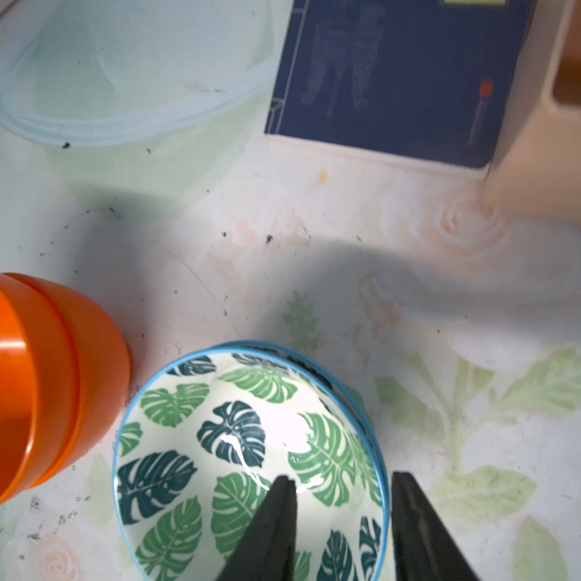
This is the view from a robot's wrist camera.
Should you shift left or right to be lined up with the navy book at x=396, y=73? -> right
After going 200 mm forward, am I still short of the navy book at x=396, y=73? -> No.
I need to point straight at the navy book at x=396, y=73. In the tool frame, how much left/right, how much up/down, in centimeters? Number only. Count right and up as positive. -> (3.3, 11.3)
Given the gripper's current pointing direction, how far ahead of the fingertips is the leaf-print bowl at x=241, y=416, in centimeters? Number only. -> 7.6
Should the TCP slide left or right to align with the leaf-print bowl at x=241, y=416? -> left
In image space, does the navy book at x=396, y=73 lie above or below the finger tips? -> Above.
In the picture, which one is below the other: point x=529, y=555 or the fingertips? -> Point x=529, y=555.
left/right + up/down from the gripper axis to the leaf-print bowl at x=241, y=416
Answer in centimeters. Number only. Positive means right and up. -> (-5.4, -5.0)
